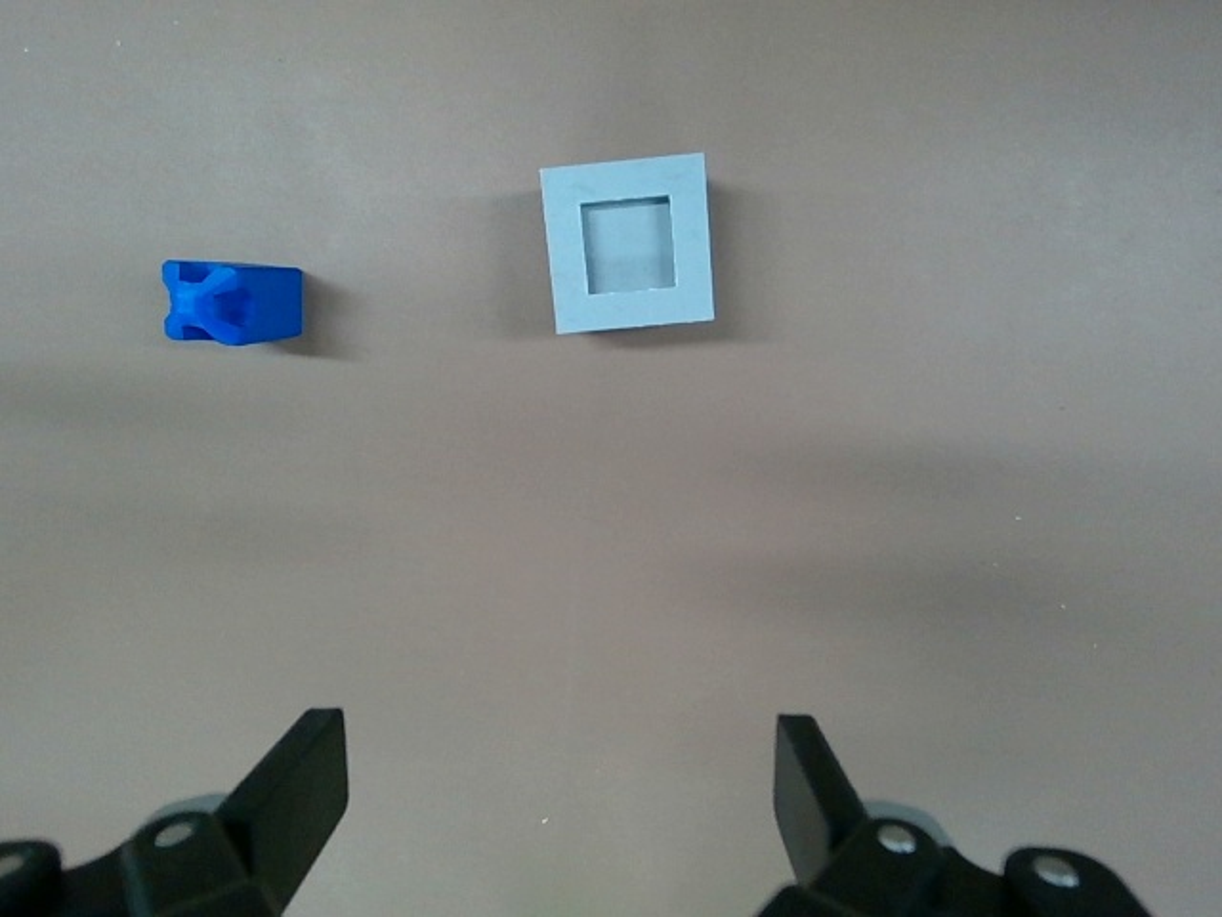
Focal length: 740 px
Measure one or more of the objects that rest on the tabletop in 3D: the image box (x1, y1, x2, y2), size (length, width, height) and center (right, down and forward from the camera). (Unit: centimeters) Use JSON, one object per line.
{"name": "blue plastic block", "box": [162, 260, 304, 346], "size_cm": [4.9, 4.5, 9.2], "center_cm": [-23.1, -9.7, 45.8]}

